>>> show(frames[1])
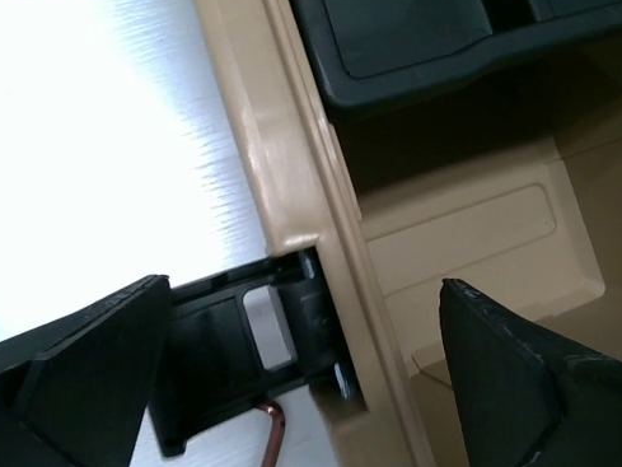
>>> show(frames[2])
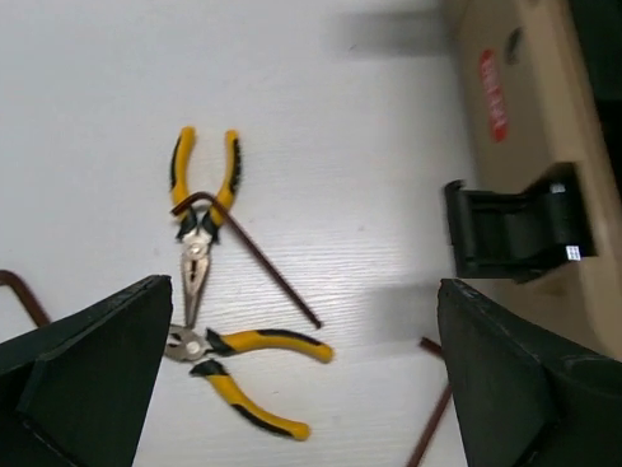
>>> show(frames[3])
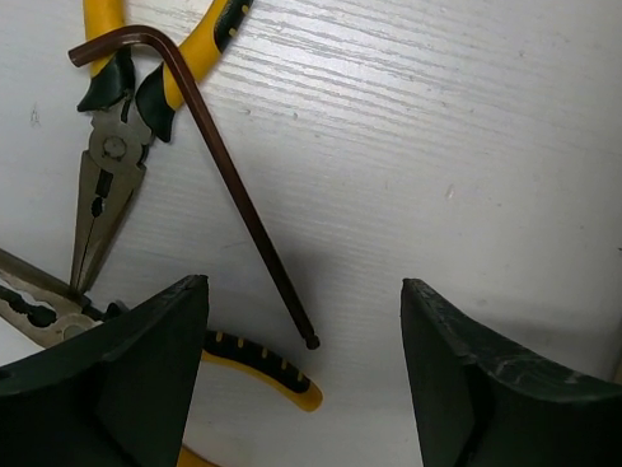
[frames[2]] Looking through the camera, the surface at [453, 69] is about 46.6 centimetres away.
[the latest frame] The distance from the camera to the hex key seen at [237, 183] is 19.4 centimetres.
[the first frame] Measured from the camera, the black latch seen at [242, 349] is 17.5 centimetres away.
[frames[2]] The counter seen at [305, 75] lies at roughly 45.6 centimetres from the camera.
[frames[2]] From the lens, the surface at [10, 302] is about 38.2 centimetres away.
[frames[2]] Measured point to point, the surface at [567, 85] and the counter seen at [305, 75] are 24.8 centimetres apart.
